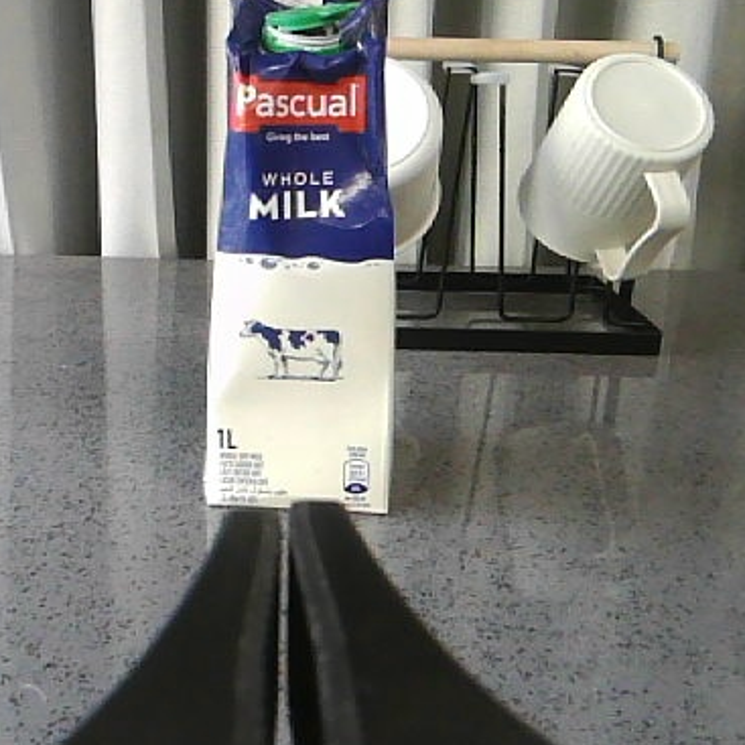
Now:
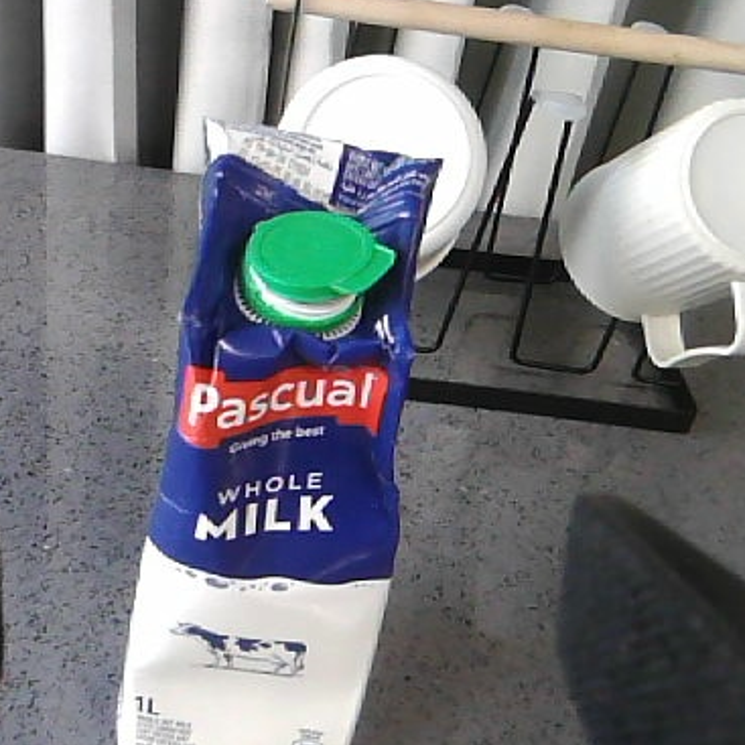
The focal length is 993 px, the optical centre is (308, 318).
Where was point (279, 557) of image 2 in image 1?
[311, 240]
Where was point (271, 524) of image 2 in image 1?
[301, 212]
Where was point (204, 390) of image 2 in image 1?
[245, 89]
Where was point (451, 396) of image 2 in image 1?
[453, 340]
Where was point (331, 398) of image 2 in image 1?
[331, 110]
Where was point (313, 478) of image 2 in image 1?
[326, 175]
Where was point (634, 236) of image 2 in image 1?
[567, 164]
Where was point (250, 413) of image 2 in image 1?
[277, 109]
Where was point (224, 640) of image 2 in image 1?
[279, 336]
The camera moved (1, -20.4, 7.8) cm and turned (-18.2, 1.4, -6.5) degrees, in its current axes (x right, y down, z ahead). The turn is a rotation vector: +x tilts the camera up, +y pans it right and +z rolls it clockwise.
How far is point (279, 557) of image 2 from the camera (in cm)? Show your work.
In image 1: (311, 240)
Lens distortion: small
Corrected for the turn = (311, 240) rotated by (18.2, -1.4, 6.5) degrees = (314, -97)
Parallax in y = -97 - 557 = -654 px
Pixels from centre = -97 - 318 = -415 px
Depth = (focal length × move down - pixels from centre × move ahead) / parallax = (993 × (-20.4) - (-415) × 7.8) / (-654) = (-20257.2 - (-3237)) / (-654) = -17020.2 / (-654) = 26.0 cm
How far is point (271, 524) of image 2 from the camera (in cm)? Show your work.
In image 1: (301, 212)
Lens distortion: small
Corrected for the turn = (301, 212) rotated by (18.2, -1.4, 6.5) degrees = (307, -131)
Parallax in y = -131 - 524 = -655 px
Pixels from centre = -131 - 318 = -449 px
Depth = (focal length × move down - pixels from centre × move ahead) / parallax = (993 × (-20.4) - (-449) × 7.8) / (-655) = (-20257.2 - (-3502.2)) / (-655) = -16755 / (-655) = 25.6 cm
